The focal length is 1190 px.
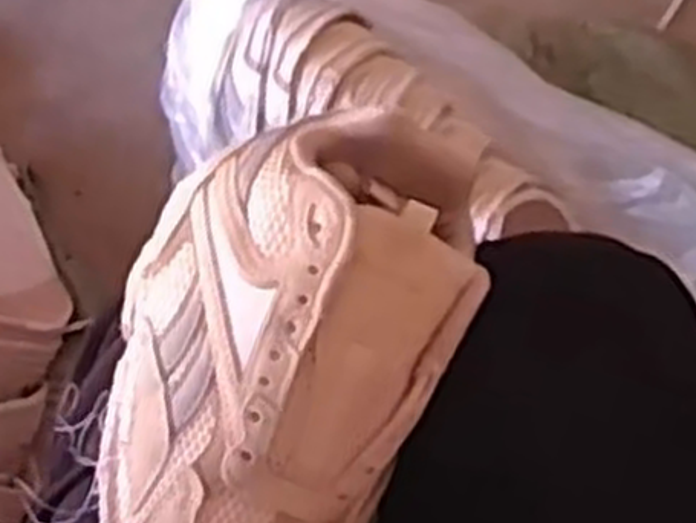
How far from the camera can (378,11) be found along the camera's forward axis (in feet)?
2.750

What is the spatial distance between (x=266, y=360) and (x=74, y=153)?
53.6cm

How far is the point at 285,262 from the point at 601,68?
22.79 inches

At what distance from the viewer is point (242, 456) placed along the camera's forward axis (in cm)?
43.0

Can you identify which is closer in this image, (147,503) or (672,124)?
(147,503)

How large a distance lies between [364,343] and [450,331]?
0.129ft

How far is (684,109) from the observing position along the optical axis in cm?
92.7

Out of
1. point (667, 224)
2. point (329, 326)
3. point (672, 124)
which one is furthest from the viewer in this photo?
point (672, 124)

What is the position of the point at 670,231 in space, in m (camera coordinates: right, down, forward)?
(0.209, -0.019, 0.812)

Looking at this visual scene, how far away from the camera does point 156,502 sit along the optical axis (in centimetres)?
43.6

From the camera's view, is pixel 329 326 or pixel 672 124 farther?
pixel 672 124

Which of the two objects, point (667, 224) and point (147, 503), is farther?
point (667, 224)

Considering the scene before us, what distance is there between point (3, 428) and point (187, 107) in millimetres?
273

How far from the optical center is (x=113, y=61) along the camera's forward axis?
931 mm

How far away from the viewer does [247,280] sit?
1.432 feet

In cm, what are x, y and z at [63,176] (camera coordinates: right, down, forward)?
(-22.3, -6.7, 91.5)

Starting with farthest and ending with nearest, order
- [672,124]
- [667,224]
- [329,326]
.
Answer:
[672,124], [667,224], [329,326]

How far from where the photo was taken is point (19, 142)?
35.80 inches

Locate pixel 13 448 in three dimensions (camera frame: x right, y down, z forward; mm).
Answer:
(-211, 118, 728)

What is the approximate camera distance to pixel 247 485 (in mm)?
431

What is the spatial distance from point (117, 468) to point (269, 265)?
103 millimetres

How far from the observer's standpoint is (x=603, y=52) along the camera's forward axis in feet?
3.106

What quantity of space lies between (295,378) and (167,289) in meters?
0.067
